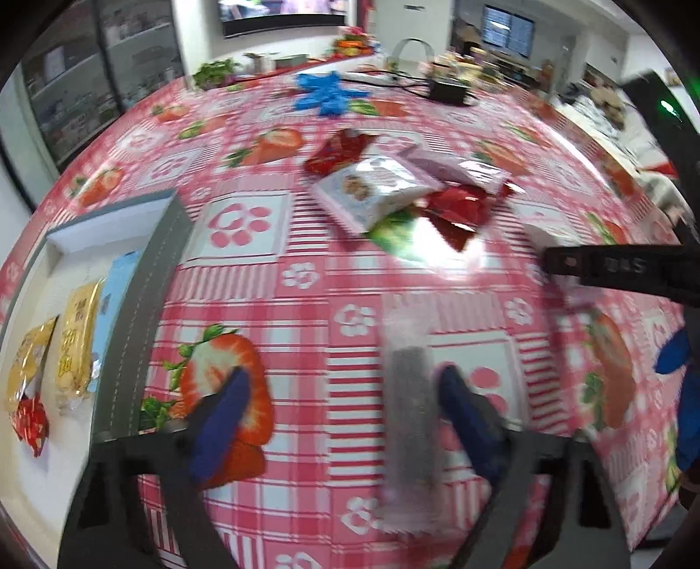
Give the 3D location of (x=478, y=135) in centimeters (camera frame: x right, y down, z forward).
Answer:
(17.4, -21.4, 26.8)

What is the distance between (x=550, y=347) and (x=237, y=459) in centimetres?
17.5

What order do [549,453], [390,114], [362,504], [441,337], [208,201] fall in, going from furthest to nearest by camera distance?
[390,114], [208,201], [441,337], [362,504], [549,453]

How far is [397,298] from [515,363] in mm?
75

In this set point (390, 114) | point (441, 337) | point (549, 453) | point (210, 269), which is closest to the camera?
point (549, 453)

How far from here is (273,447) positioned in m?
0.102

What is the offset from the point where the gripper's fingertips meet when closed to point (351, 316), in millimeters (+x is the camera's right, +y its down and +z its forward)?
(4, -27, 5)

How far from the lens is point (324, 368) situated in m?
0.122

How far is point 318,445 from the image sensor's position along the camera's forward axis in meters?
0.103

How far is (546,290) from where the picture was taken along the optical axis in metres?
0.143

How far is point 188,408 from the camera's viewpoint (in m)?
0.109

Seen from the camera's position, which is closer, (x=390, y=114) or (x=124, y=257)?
(x=124, y=257)

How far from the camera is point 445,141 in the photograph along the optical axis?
0.246 metres

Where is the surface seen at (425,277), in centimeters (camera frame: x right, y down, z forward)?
(4.7, -1.3, 14.8)

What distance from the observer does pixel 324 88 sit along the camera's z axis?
297 mm

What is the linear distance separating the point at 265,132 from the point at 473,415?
1.046 feet

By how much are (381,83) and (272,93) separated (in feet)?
0.646

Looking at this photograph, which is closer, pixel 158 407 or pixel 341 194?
pixel 158 407

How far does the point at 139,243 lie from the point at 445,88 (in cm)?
47.6

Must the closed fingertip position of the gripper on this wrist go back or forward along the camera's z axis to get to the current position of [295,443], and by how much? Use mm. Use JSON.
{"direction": "back", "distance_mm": 27}

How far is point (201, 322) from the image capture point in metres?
0.133

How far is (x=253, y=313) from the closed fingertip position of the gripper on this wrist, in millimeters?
56

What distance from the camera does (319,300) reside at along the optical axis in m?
0.140

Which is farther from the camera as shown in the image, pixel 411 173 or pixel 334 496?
pixel 411 173

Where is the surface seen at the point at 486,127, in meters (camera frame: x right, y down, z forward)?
(0.207, -0.251, 0.290)

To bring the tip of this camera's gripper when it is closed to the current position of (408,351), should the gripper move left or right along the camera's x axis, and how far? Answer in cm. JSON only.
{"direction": "right", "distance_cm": 3.1}

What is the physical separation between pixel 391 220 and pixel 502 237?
8.3 cm
